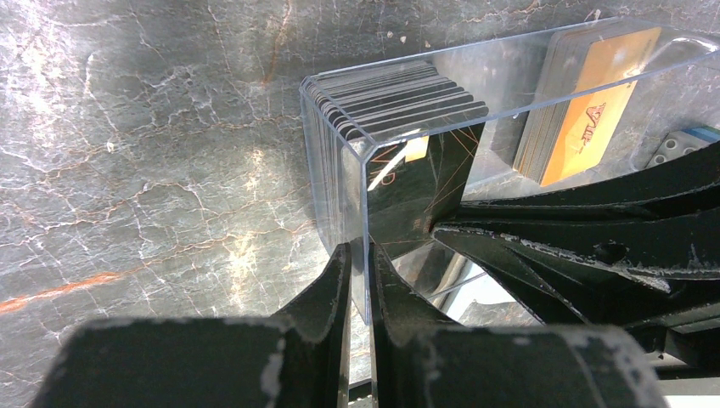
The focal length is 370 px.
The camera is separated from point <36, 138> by 119 mm.
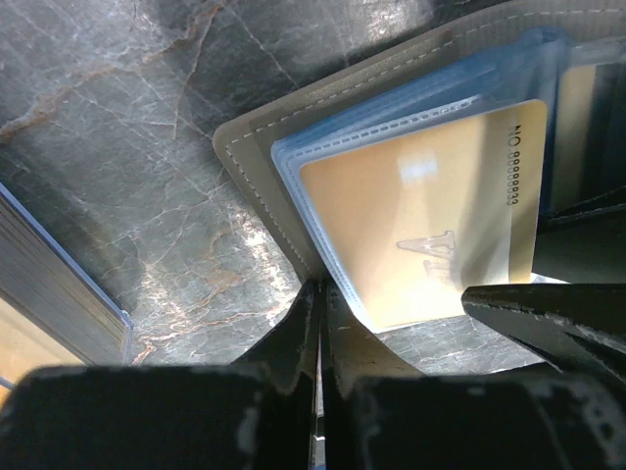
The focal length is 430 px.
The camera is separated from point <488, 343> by 207 mm.
